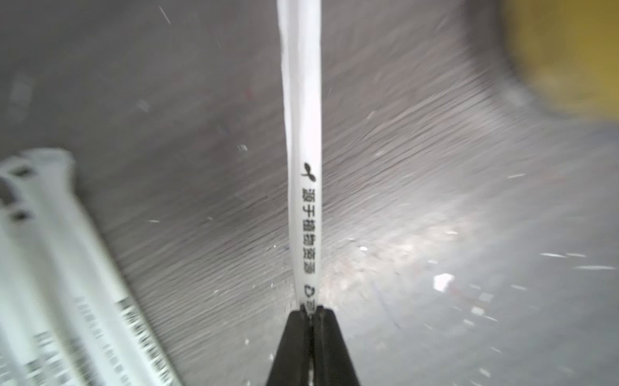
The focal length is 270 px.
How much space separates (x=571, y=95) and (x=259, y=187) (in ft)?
0.476

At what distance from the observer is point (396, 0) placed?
0.123 meters

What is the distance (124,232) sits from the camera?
0.138 metres

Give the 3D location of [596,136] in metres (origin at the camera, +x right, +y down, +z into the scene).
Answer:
(0.151, -0.028, 0.140)

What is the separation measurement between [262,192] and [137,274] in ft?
0.256

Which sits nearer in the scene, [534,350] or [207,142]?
[207,142]

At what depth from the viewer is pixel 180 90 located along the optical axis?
126mm

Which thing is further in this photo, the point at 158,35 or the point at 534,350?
the point at 534,350

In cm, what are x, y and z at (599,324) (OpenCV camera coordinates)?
(16.9, 7.2, 16.2)

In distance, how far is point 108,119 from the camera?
0.127 meters

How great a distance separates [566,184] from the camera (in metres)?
0.144

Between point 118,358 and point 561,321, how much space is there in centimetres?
24.9

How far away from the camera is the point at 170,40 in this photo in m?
0.122

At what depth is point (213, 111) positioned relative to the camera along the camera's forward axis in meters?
0.129

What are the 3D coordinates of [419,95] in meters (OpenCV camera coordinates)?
(0.055, -0.046, 0.132)

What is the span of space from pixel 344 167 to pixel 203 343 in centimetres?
12.0

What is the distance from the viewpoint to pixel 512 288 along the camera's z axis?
0.507 ft

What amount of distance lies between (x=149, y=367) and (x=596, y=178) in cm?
26.1

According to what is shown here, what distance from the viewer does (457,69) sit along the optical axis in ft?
0.427

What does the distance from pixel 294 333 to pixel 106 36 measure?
14.7 cm

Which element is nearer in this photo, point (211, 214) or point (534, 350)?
point (211, 214)
